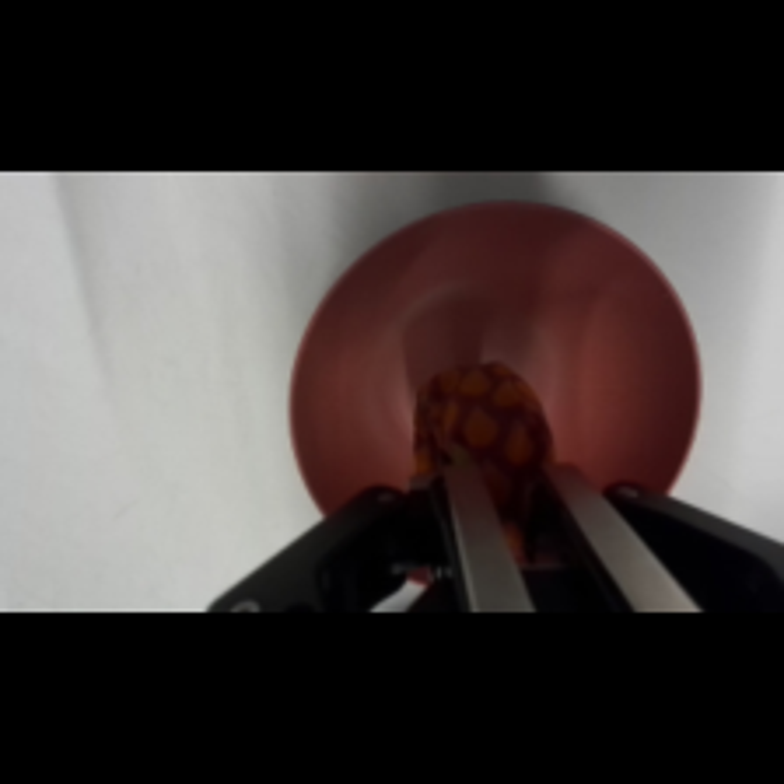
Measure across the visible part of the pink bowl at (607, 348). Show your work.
True span ≈ 16.1 cm
Opposite edges: (298, 365), (693, 340)
Span in the image = √((693 − 298)² + (365 − 340)²) = 396 px
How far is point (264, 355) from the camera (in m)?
0.233
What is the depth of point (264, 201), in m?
0.214
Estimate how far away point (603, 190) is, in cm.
20.9
